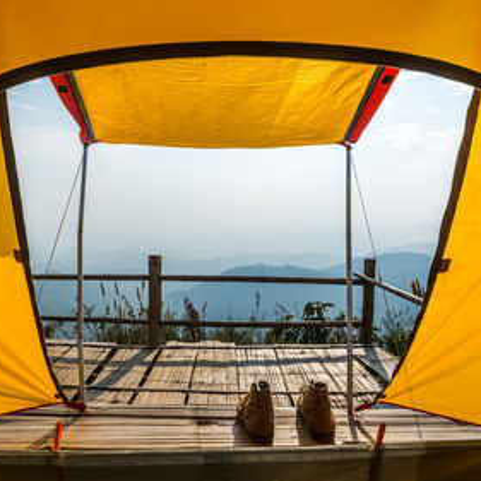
**What is the distance between the camera and the beige shoe seen at (257, 411)? [cm] Answer in a sentence.**
Its depth is about 132.3 cm.

**How far does the pair of shoes seen at (305, 409) lie from the point of view of this shot? [cm] Tell me briefly.**
Depth: 138.5 cm.

**Find the distance between the surface at (89, 16) and the camera. [cm] Tell me briefly.**
Approximately 85.8 cm.

**How far into the scene is the surface at (273, 23), counting from the camera? [cm] Tell me briefly.**
Maybe 85.9 cm.

**Can you measure the surface at (89, 16) to the beige shoe seen at (257, 411)? [cm] Tell me briefly.**
Just about 109.7 cm.

